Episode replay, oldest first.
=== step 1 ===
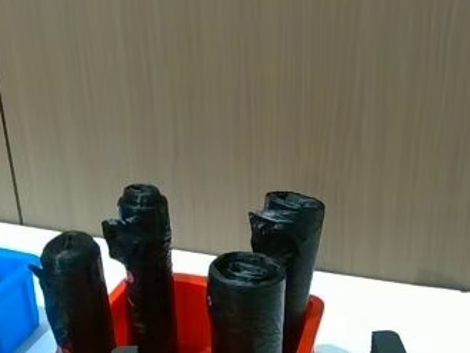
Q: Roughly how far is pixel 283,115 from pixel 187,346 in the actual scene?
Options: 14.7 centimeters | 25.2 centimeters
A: 25.2 centimeters
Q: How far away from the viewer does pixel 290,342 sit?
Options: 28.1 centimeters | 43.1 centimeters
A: 43.1 centimeters
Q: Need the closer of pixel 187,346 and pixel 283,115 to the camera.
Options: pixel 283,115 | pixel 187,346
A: pixel 187,346
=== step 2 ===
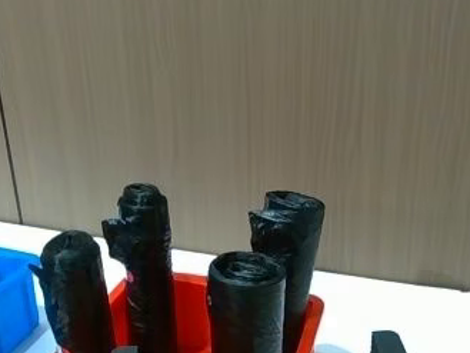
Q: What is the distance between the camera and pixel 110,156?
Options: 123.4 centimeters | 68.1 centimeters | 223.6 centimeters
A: 68.1 centimeters
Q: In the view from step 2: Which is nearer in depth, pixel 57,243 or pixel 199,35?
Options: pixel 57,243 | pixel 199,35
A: pixel 57,243
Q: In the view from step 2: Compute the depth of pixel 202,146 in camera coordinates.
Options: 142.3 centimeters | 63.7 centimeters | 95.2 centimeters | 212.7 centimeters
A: 63.7 centimeters
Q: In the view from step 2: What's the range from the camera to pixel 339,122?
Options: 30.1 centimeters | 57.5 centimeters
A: 57.5 centimeters
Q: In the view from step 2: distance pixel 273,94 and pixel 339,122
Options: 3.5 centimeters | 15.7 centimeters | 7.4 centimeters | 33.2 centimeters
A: 7.4 centimeters
